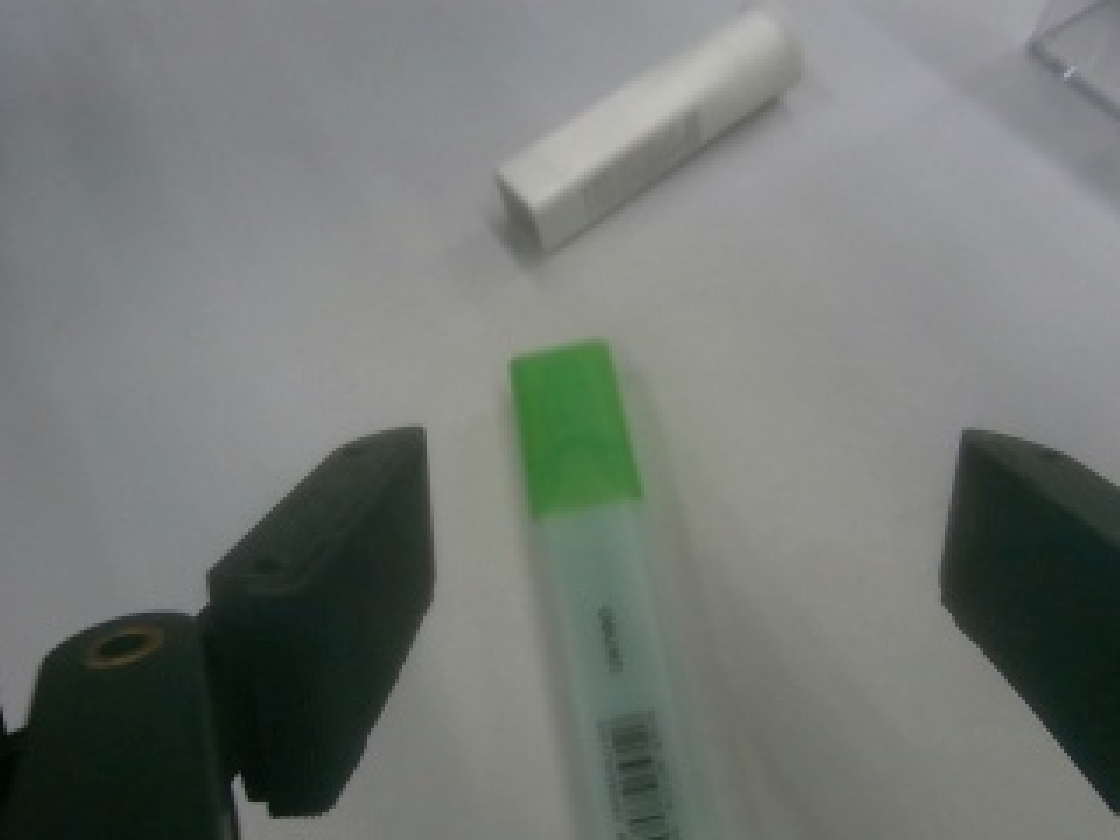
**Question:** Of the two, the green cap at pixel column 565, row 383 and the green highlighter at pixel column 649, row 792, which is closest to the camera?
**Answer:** Closer: the green highlighter

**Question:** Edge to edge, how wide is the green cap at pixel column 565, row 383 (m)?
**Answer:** About 0.023 meters, judging by the image.

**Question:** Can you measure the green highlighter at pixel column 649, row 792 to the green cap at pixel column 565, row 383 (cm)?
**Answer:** Estimated: 8.5 centimeters.

